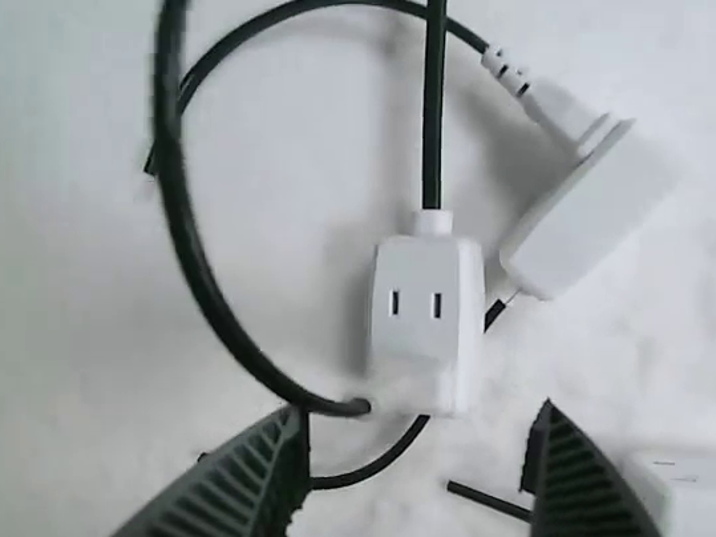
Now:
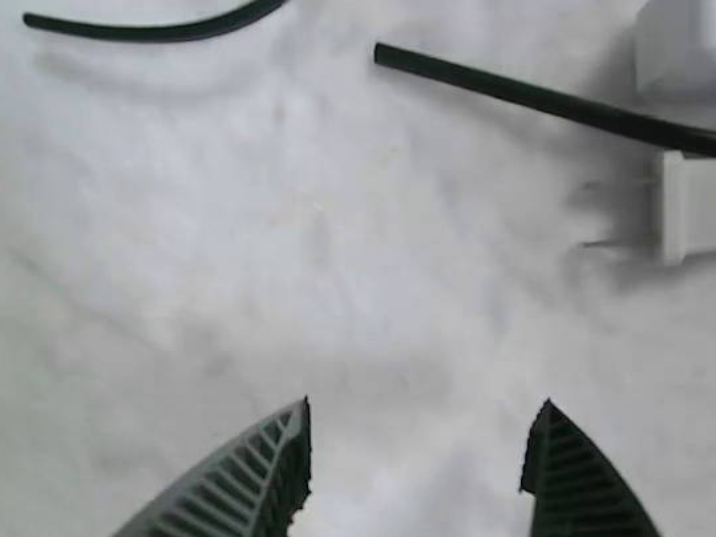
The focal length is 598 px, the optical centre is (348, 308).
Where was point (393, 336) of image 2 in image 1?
out of view
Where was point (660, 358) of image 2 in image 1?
out of view
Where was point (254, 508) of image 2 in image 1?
on the gripper
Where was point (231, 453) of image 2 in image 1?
on the gripper
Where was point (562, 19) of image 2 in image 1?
hidden
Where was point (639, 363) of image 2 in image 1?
out of view
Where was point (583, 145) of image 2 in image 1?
out of view
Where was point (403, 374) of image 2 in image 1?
out of view
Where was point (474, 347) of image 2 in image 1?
out of view
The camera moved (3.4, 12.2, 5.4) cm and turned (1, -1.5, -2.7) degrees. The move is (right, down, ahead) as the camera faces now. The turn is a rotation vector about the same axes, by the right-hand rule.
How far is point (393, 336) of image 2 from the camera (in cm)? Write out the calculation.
Same point in image 1: out of view, so can't triangulate
Depth by eye ≈ 15.1 cm
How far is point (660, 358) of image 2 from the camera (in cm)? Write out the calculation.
Same point in image 1: out of view, so can't triangulate
Depth by eye ≈ 14.2 cm
